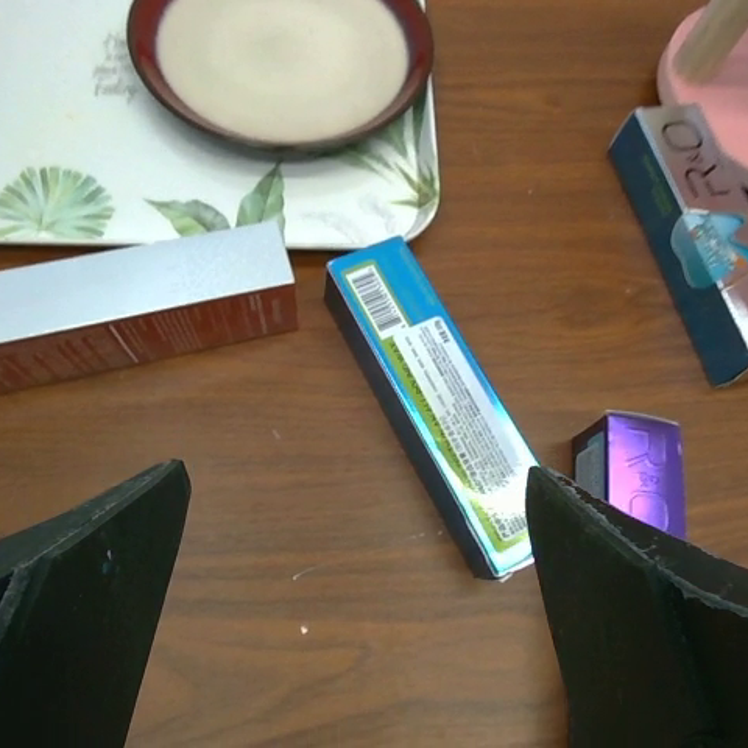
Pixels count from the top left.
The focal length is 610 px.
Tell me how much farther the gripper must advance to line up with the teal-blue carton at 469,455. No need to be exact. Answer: Looks like 4 in.
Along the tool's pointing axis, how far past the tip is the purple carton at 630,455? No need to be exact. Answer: 4 in forward.
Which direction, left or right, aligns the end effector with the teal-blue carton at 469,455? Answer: Right for the teal-blue carton at 469,455.
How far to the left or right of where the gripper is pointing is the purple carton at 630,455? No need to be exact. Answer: It comes to 5 in right.
